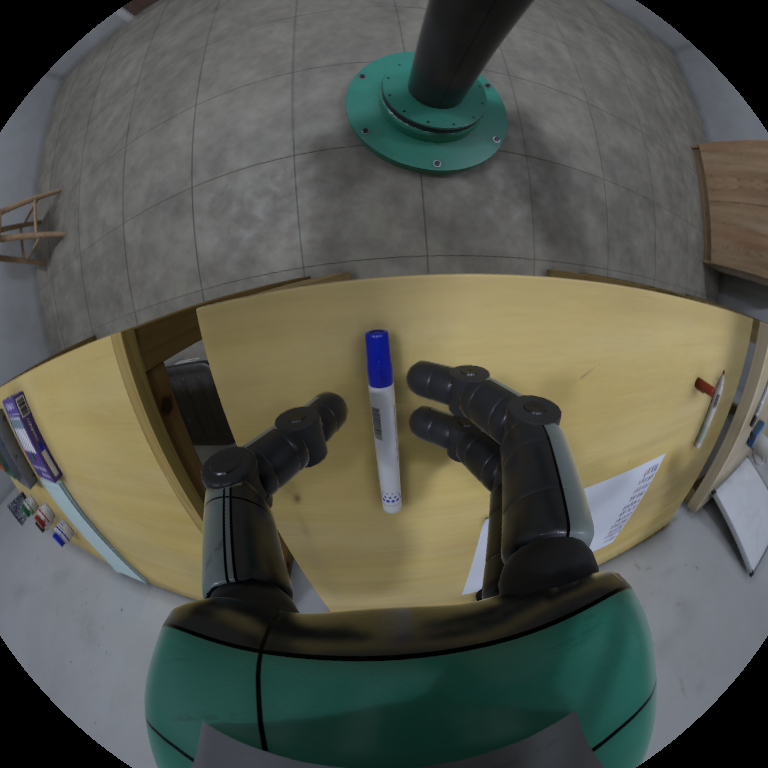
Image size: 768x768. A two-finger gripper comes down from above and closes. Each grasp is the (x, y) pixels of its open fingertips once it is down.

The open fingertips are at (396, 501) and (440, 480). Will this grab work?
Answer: No

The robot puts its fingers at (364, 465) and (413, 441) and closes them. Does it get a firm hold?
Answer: Yes

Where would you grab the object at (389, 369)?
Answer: [[358, 435], [412, 430]]

